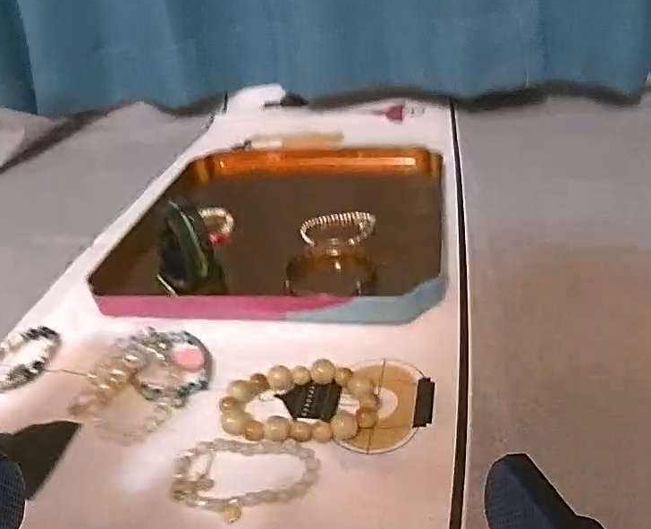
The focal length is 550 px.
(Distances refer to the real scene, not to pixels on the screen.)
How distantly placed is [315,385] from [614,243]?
24.9cm

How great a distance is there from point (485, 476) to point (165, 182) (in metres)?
0.464

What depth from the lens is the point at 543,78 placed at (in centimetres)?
61.0

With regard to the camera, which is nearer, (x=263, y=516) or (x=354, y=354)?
(x=263, y=516)

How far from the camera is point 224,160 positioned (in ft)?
1.864

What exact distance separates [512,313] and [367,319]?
89 mm

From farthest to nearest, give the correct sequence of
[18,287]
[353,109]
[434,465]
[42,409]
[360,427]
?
[353,109] → [18,287] → [42,409] → [360,427] → [434,465]

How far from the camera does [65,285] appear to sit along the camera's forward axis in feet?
1.356

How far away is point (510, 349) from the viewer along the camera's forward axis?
0.296 m

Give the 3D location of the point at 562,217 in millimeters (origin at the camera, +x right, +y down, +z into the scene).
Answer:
(189, -39, 410)

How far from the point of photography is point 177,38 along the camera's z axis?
0.694 m

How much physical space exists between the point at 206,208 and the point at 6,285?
196 millimetres

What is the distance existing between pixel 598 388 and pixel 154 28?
0.699 m

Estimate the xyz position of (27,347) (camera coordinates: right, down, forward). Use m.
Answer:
(-0.208, 0.057, 0.345)

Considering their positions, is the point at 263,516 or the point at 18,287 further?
the point at 18,287

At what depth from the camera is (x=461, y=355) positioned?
29.7 cm

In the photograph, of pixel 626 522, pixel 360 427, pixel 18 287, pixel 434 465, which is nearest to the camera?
pixel 626 522

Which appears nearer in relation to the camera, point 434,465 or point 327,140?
point 434,465

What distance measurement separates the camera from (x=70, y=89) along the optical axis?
778 mm

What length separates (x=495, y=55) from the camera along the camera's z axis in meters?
0.590

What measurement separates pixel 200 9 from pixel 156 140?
19.7cm

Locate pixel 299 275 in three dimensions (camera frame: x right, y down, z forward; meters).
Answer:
(-0.018, 0.007, 0.378)

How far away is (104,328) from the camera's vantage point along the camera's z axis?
13.98 inches
